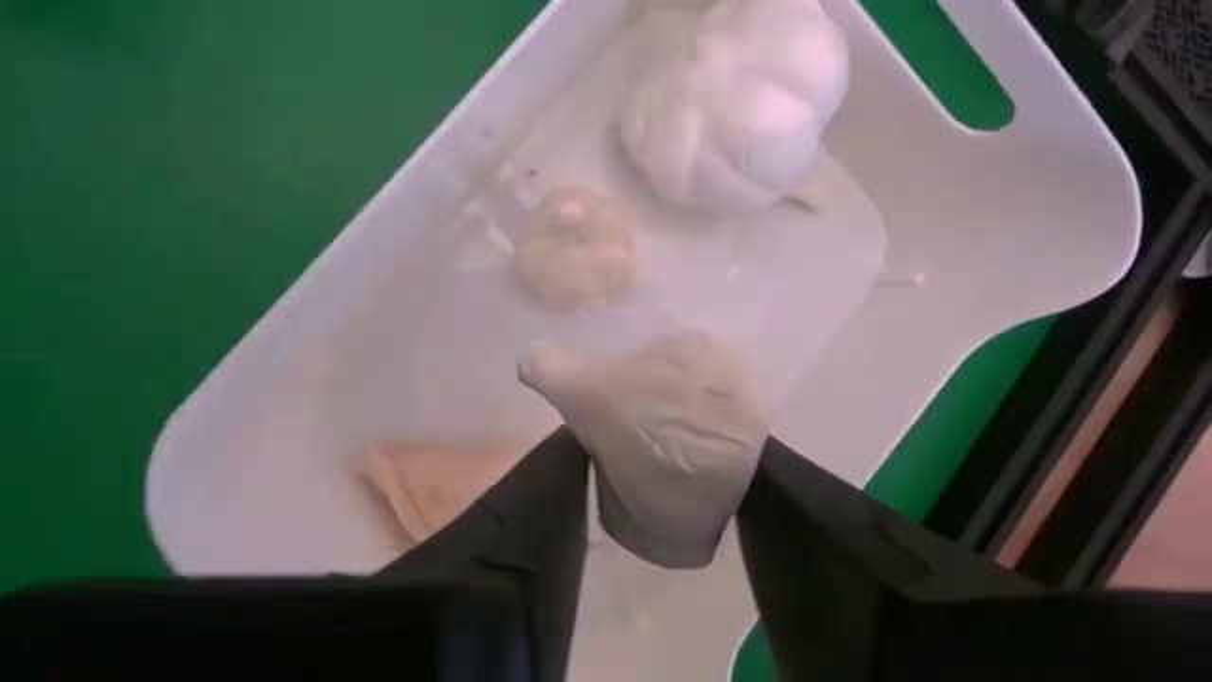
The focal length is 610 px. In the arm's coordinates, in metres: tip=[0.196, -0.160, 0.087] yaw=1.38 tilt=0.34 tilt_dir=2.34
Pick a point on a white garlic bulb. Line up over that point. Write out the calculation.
White garlic bulb: pixel (661, 436)
Going straight down, the gripper lands at: (666, 448)
Offset right in the picture ≈ -0.007 m
Offset up in the picture ≈ 0.008 m
Picture right, in the arm's axes = (cos(yaw), sin(yaw)) = (cos(1.38), sin(1.38)) = (0.190, 0.982)
Picture up, in the arm's axes = (-sin(yaw), cos(yaw)) = (-0.982, 0.190)
Move = offset right * picture right + offset up * picture up = -0.007 * (0.190, 0.982) + 0.008 * (-0.982, 0.190) = (-0.009, -0.005) m
Goal = tip + move = (0.196, -0.160) + (-0.009, -0.005) = (0.187, -0.165) m
Distance to move = sqrt((-0.009)^2 + (-0.005)^2) = 0.010 m
Lined up to begin with (within 0.02 m)? 0.010 < 0.02, so yes
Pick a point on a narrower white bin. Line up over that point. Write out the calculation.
Narrower white bin: pixel (985, 209)
Going straight down, the gripper lands at: (666, 448)
Offset right in the picture ≈ 0.106 m
Offset up in the picture ≈ 0.051 m
Picture right, in the arm's axes = (cos(yaw), sin(yaw)) = (cos(1.38), sin(1.38)) = (0.190, 0.982)
Picture up, in the arm's axes = (-sin(yaw), cos(yaw)) = (-0.982, 0.190)
Move = offset right * picture right + offset up * picture up = 0.106 * (0.190, 0.982) + 0.051 * (-0.982, 0.190) = (-0.030, 0.114) m
Goal = tip + move = (0.196, -0.160) + (-0.030, 0.114) = (0.166, -0.046) m
Distance to move = sqrt((-0.030)^2 + 0.114^2) = 0.118 m
Lined up to begin with (within 0.02 m)? 0.118 >= 0.02, so no
